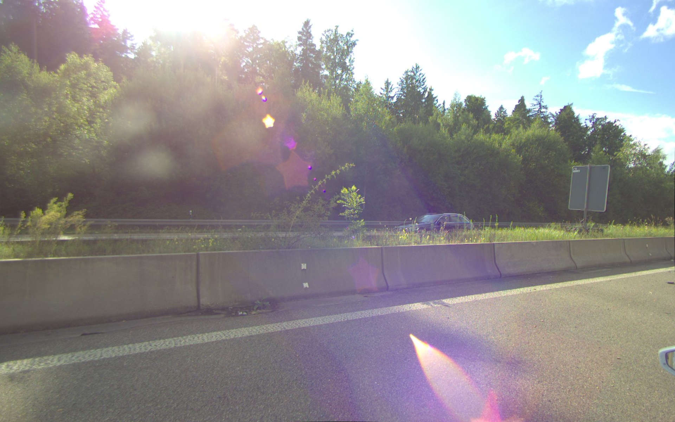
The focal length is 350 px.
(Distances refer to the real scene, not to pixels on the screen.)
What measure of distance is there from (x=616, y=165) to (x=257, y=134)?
216 feet

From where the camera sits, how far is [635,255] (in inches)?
488

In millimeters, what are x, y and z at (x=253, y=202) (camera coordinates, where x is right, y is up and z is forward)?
(-7313, 938, 29256)

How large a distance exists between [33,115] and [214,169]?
10928mm

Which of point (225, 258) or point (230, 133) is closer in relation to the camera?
point (225, 258)

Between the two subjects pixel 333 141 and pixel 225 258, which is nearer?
pixel 225 258

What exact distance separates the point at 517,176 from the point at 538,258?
37.0m

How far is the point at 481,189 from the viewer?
1592 inches

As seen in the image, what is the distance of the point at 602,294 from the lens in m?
6.71

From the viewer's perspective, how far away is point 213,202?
26.6 meters

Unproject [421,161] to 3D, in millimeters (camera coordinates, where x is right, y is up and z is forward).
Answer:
(8161, 5045, 34663)

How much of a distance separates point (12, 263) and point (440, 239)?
25.1 ft

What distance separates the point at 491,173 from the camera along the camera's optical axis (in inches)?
1635

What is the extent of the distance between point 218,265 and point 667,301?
7.85 metres

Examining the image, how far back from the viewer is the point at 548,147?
1814 inches

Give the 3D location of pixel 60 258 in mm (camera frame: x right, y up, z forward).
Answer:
(-3668, -564, 4536)

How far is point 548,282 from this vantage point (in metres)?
7.75

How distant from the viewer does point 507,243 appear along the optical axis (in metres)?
9.13

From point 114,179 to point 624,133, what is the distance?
7559 cm

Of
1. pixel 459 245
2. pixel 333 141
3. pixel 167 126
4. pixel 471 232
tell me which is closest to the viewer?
pixel 459 245

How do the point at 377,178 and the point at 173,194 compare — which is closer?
the point at 173,194

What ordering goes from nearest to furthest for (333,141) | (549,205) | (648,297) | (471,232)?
(648,297) → (471,232) → (333,141) → (549,205)

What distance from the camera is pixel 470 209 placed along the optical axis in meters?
39.7
